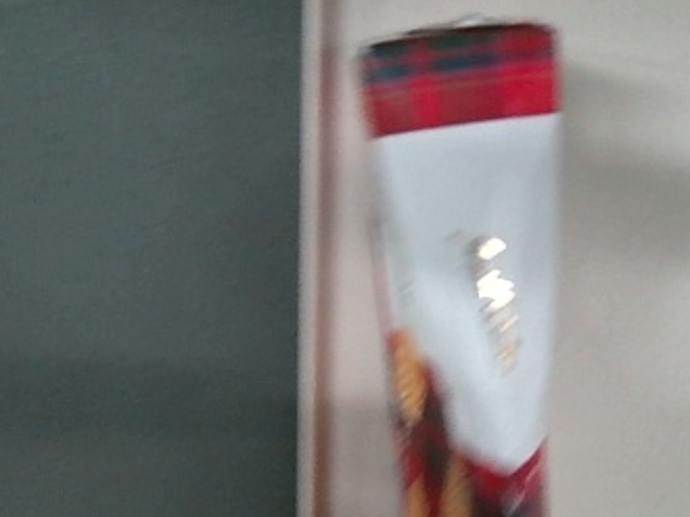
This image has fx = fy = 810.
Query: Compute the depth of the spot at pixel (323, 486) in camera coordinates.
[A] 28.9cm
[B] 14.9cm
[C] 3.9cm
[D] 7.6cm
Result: [A]
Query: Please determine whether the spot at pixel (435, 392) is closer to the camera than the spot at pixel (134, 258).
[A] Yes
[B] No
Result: [A]
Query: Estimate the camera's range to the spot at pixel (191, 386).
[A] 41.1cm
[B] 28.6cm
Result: [B]
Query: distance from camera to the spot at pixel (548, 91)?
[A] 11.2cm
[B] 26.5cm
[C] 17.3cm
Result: [C]
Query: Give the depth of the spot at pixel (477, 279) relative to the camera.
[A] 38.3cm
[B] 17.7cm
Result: [B]
